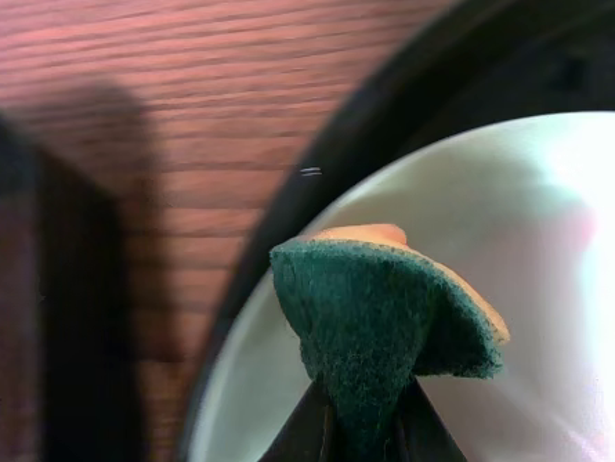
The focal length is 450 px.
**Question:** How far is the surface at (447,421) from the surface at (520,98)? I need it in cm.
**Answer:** 9.4 centimetres.

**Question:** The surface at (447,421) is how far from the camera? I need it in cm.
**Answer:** 11.5 centimetres.

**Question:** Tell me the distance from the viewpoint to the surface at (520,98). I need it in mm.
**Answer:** 125 millimetres.

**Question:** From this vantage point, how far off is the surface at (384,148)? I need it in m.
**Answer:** 0.133 metres.

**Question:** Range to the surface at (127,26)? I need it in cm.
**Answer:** 17.0 centimetres.

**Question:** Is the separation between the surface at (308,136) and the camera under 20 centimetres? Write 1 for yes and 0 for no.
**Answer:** 1

